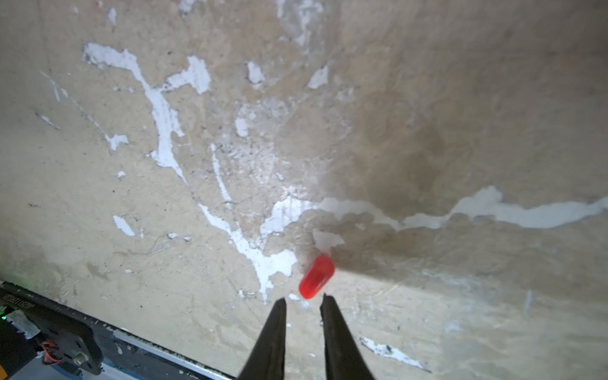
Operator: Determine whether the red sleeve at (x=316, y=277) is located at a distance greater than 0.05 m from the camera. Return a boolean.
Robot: true
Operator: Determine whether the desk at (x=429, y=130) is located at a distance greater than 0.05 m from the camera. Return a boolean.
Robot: true
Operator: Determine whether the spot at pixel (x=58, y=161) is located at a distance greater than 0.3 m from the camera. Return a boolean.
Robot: false
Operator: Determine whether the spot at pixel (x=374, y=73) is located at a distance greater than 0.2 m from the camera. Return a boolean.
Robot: false
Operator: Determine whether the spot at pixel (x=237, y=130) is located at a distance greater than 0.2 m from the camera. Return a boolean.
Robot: false
